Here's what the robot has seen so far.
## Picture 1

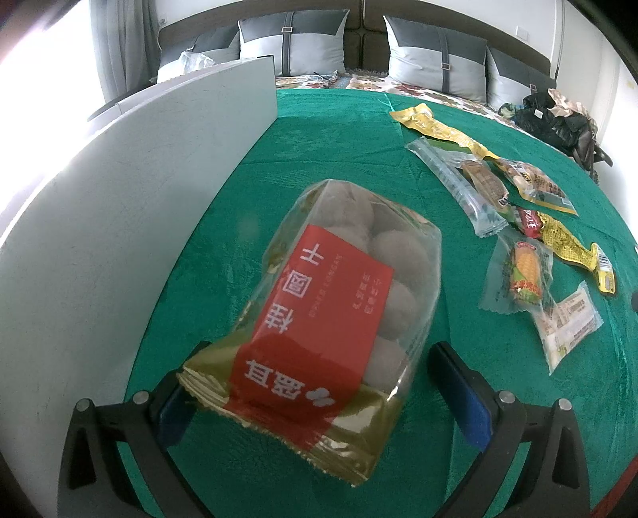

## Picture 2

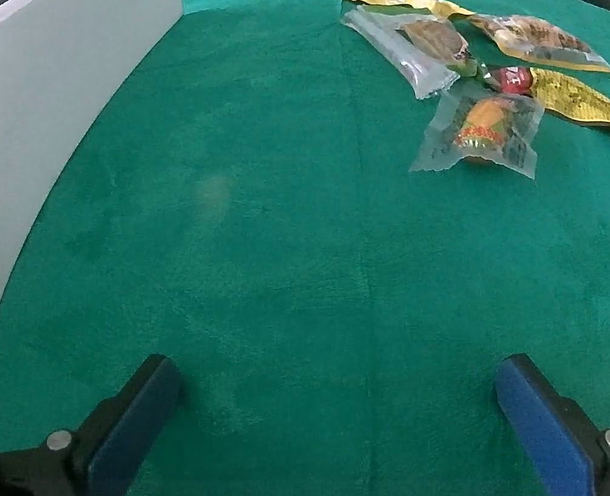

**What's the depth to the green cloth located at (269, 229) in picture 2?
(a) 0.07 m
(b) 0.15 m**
(b) 0.15 m

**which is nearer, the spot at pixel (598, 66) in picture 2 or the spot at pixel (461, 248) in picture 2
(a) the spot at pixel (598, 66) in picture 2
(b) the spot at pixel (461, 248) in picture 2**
(b) the spot at pixel (461, 248) in picture 2

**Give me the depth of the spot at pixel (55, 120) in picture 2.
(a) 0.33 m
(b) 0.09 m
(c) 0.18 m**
(c) 0.18 m

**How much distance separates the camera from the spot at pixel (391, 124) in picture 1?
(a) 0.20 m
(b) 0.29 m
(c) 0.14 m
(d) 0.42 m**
(b) 0.29 m

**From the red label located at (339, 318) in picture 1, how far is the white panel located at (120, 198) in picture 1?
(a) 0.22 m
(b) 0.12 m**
(b) 0.12 m

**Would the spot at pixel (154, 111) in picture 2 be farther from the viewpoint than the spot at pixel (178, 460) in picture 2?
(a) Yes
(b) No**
(a) Yes

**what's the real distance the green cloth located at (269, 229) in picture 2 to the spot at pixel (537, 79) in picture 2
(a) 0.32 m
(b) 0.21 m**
(b) 0.21 m

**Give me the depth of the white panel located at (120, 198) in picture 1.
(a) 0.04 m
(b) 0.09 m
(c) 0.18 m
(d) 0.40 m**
(b) 0.09 m

